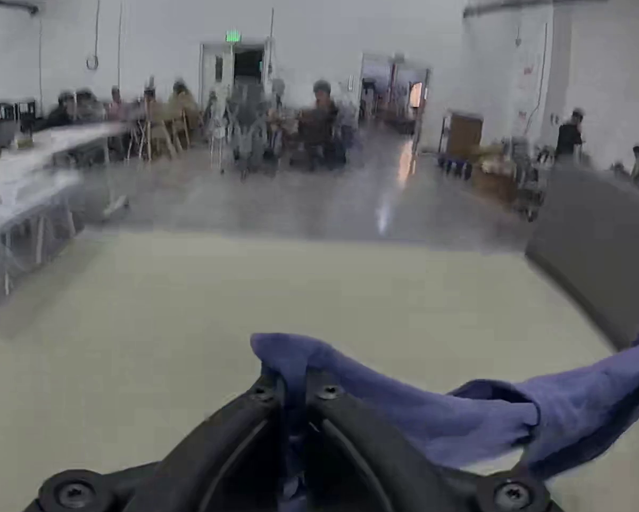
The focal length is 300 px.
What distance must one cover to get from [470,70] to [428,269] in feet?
24.502

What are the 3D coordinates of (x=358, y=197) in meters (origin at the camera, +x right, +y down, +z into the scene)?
(0.432, -0.630, 3.231)

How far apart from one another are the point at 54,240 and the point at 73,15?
797.5 centimetres

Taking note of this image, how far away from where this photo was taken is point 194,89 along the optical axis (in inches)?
219.28

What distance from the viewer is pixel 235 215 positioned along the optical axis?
2.468 metres

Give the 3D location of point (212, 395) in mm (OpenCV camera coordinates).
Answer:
(-202, 275, 527)

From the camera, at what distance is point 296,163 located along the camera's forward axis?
4225 mm

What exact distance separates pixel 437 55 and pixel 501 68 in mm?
1958

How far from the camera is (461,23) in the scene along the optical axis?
5312 millimetres

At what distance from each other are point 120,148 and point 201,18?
142.29 inches

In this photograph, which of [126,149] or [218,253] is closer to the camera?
[218,253]

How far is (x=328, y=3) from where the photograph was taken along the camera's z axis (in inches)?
195.76

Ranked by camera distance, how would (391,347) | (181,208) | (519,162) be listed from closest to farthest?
(391,347), (181,208), (519,162)

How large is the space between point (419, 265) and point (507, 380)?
0.532m

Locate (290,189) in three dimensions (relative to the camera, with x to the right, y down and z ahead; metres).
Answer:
(-0.306, -0.720, 3.210)

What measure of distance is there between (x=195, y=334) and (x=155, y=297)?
0.634ft

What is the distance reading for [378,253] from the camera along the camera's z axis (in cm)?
112.0

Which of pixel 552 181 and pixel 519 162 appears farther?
pixel 519 162

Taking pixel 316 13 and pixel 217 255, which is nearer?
pixel 217 255

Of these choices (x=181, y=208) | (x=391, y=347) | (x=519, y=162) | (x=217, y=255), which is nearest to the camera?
(x=391, y=347)

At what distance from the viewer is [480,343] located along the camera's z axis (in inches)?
28.96

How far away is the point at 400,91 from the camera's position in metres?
6.140

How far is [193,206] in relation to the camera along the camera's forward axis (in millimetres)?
2523
